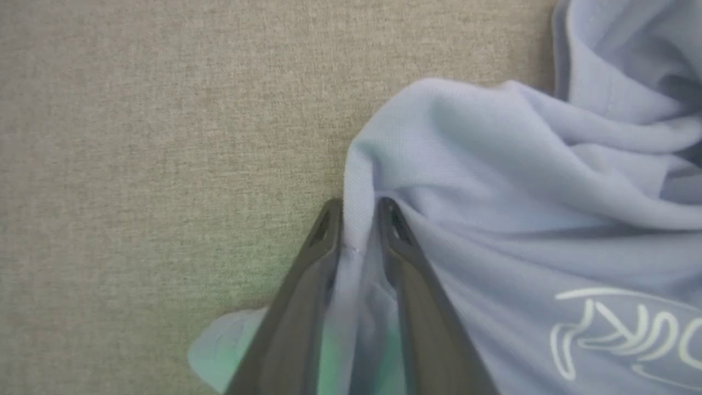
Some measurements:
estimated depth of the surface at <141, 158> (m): 0.098
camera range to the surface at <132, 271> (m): 0.095
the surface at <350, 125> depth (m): 0.096
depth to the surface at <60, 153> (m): 0.100
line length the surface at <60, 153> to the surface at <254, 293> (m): 0.097
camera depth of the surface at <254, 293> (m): 0.093
